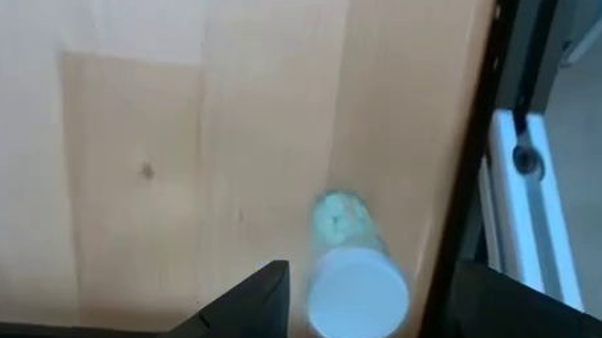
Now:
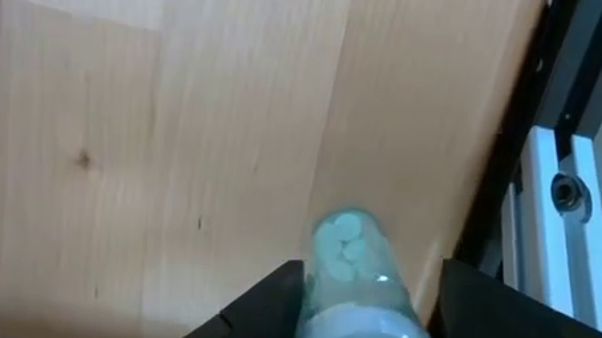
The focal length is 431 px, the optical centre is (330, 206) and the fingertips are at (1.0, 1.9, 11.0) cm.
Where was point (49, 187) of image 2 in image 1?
[120, 196]
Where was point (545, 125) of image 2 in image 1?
[504, 107]
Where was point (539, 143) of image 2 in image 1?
[500, 123]
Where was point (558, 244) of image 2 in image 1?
[521, 200]
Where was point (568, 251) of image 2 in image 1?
[529, 205]
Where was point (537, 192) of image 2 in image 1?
[502, 162]
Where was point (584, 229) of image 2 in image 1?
[540, 186]
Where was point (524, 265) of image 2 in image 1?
[500, 225]
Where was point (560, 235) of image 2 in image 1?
[522, 192]
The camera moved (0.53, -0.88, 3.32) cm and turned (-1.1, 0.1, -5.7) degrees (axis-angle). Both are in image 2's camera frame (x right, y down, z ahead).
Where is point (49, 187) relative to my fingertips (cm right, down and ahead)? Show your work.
Same point in image 1: (120, 196)
Lens distortion: small
Without the rotation = (120, 196) rotated by (1.1, -0.1, 5.7) degrees = (121, 167)
Parallax in x = 121 - 49 = 72 px
Pixels from centre = 121 - 330 = -209 px
Depth = (focal length * move right - pixels from centre * move ahead) / parallax = (431 * 0.53 - (-209) * 3.32) / 72 = (228.43 - (-693.88)) / 72 = 922.31 / 72 = 12.8 cm
Right of the camera = (x - centre x) * depth / focal length = (49 - 330) * 12.8 / 431 = -8.3 cm
Down from the camera = (y - centre y) * depth / focal length = (187 - 206) * 12.8 / 431 = -0.6 cm
From the fingertips = (right, down, depth) - fingertips = (-8.3, -0.6, 12.8) - (1.0, 1.9, 11.0) = (-9.3, -2.5, 1.8) cm
Between the fingers? no
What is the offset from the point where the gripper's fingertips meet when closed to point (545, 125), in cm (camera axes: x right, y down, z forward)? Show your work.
Same point in image 1: (504, 107)
Lens distortion: small
Without the rotation = (504, 107) rotated by (1.1, -0.1, 5.7) degrees = (513, 116)
Parallax in x = 513 - 545 = -32 px
Pixels from centre = 513 - 330 = 183 px
Depth = (focal length * move right - pixels from centre * move ahead) / parallax = (431 * 0.53 - 183 * 3.32) / (-32) = (228.43 - 607.56) / (-32) = -379.13 / (-32) = 11.8 cm
Right of the camera = (x - centre x) * depth / focal length = (545 - 330) * 11.8 / 431 = 5.9 cm
Down from the camera = (y - centre y) * depth / focal length = (125 - 206) * 11.8 / 431 = -2.2 cm
From the fingertips = (right, down, depth) - fingertips = (5.9, -2.2, 11.8) - (1.0, 1.9, 11.0) = (4.9, -4.1, 0.8) cm
Between the fingers? no
